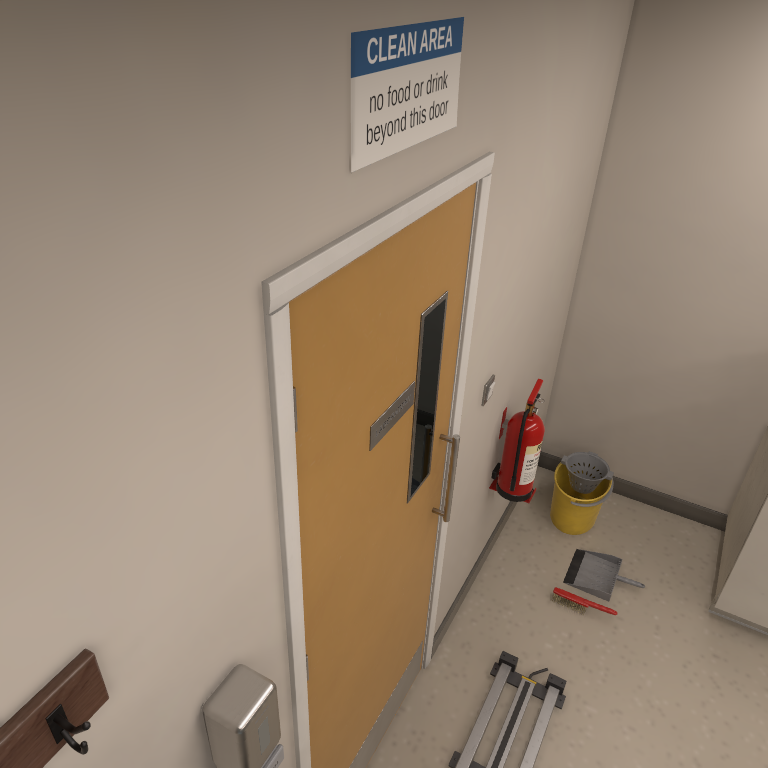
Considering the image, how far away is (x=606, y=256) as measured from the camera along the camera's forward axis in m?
3.05

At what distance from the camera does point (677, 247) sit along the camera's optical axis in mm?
2878

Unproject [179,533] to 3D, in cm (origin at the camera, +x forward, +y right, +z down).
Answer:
(94.3, -29.3, 21.4)

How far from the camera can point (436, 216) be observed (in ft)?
4.72

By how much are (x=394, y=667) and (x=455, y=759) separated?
0.45 m

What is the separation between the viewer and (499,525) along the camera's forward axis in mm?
3261

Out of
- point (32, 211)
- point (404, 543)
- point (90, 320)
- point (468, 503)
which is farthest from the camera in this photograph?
point (468, 503)

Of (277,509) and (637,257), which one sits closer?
(277,509)

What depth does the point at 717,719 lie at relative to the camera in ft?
8.40

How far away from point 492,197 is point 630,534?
2.29 m

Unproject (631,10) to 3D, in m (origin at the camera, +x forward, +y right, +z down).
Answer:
(2.533, 0.953, -1.438)

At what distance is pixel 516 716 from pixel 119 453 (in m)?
2.25

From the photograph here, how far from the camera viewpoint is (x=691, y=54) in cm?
252.4

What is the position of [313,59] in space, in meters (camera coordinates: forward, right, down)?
(0.895, -0.096, -0.442)

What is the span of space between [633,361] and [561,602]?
1203 mm

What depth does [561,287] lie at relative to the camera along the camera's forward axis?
2.93 meters

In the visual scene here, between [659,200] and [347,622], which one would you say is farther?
[659,200]

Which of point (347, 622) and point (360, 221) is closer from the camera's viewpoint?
point (360, 221)

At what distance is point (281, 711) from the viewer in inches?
58.42

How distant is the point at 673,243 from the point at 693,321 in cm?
37.8

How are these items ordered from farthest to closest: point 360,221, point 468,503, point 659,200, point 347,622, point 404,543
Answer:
1. point 659,200
2. point 468,503
3. point 404,543
4. point 347,622
5. point 360,221

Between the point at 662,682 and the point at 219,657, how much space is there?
2215 mm

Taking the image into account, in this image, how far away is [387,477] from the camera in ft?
5.43
